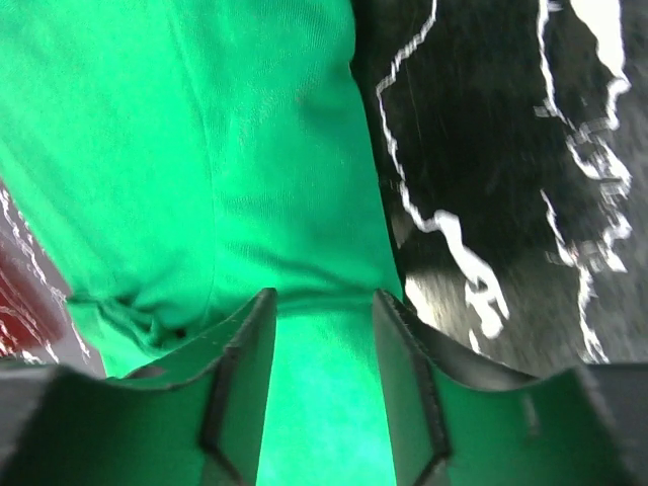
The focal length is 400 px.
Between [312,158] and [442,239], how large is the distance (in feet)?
0.181

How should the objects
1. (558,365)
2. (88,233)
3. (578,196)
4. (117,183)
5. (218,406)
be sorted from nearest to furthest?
(218,406), (578,196), (558,365), (117,183), (88,233)

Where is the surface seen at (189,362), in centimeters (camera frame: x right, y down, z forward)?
(-2.9, 2.4, 8.2)

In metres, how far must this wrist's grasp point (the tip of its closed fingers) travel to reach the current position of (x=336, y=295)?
0.008

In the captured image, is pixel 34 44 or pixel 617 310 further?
pixel 34 44

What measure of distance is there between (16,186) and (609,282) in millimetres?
288

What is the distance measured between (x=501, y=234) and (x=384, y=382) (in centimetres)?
6.4

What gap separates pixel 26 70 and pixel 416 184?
7.05 inches

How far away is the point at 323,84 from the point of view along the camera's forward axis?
126mm

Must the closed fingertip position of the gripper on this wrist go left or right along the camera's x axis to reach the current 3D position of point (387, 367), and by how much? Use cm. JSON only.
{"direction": "right", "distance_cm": 2.0}

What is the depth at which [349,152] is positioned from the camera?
13.6 cm

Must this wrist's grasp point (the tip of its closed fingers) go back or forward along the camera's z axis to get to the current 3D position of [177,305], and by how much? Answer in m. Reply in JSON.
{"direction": "forward", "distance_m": 0.046}

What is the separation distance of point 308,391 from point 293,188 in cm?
9.6

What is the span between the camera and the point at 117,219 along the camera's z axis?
0.646ft

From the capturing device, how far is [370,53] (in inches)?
4.94

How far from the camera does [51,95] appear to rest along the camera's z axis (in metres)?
0.176

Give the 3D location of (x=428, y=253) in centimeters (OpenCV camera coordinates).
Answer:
(3.8, 0.2, 14.9)

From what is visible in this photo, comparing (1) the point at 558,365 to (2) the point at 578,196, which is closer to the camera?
(2) the point at 578,196

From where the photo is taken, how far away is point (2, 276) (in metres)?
0.283

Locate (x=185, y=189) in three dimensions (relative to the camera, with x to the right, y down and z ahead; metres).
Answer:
(-0.060, -0.024, 0.168)

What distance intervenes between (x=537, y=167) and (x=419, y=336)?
0.220 ft

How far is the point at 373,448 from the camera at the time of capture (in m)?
0.187

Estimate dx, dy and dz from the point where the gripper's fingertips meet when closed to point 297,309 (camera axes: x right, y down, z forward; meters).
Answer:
(-0.011, 0.005, 0.010)

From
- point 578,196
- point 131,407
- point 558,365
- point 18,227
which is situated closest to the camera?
point 131,407

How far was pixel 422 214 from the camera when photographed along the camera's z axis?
0.143m

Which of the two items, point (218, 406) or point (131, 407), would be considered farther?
point (218, 406)

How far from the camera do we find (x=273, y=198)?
14.5 cm
